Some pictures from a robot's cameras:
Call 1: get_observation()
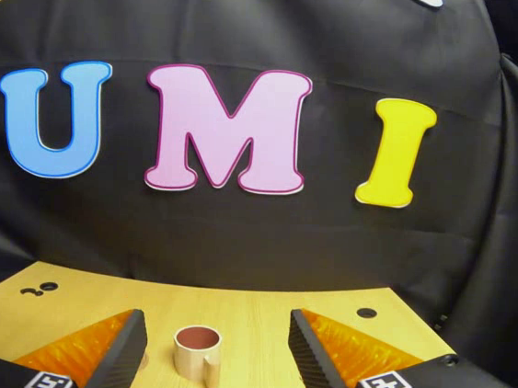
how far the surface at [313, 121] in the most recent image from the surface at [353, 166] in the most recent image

14.9 cm

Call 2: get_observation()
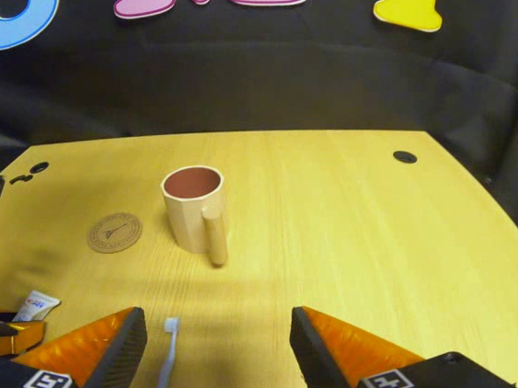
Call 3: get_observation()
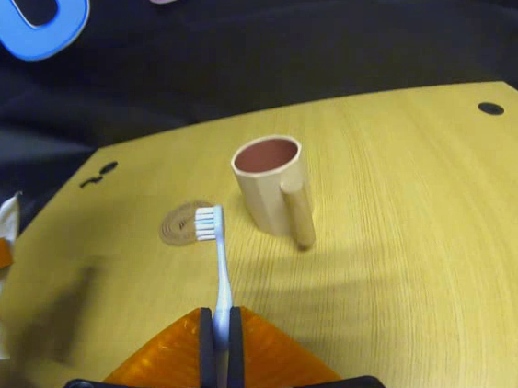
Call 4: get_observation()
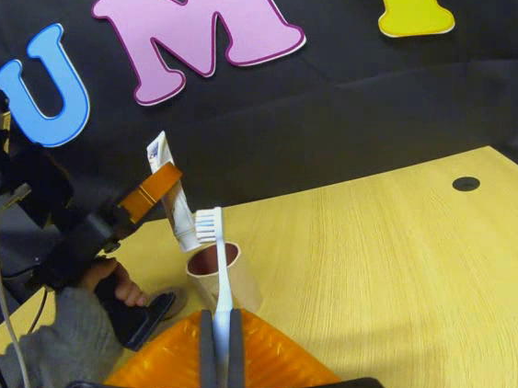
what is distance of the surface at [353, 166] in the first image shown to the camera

66.3 cm

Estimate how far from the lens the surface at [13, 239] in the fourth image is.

77.1 cm

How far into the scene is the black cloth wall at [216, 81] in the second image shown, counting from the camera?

54.4 cm

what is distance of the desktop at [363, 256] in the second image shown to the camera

35.3 cm

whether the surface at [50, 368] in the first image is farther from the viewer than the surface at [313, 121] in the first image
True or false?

false

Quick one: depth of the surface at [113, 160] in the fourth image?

64.5 cm

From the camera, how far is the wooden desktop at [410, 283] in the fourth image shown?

31.0 cm

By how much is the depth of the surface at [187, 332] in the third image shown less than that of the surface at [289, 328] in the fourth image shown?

20.4 cm

